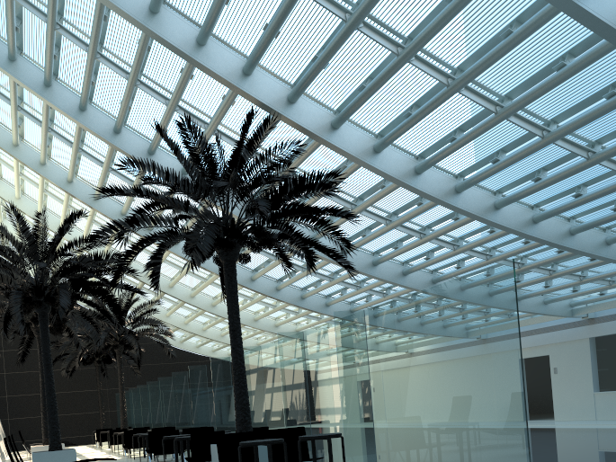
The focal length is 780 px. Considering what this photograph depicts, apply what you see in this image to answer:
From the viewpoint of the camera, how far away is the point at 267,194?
50.0ft

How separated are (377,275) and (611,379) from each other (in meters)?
10.2

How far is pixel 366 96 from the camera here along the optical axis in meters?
14.5

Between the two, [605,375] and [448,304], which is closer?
[448,304]

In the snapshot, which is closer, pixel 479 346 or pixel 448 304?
pixel 479 346

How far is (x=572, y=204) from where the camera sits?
1584cm

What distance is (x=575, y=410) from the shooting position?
986 inches

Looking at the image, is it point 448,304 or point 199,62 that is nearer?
point 448,304

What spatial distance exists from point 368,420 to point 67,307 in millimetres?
8864

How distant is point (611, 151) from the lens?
44.6 ft

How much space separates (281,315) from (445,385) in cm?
2356

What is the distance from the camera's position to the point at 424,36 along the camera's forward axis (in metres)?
12.5

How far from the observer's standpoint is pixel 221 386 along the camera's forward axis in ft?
64.4

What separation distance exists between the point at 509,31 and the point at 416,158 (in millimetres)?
4810

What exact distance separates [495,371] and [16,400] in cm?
3758

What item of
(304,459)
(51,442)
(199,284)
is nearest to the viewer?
(304,459)

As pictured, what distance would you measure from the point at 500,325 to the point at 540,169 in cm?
760

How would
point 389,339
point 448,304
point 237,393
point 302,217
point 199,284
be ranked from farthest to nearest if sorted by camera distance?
1. point 199,284
2. point 302,217
3. point 237,393
4. point 389,339
5. point 448,304

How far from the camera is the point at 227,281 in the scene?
15.0m

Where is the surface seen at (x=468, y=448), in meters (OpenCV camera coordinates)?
(1.95, 2.60, 9.20)

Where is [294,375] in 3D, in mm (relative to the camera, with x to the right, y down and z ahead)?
(-251, 2656, 14444)

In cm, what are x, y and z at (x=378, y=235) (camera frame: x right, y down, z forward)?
(175, 12, 1999)

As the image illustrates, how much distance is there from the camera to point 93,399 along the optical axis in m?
42.4
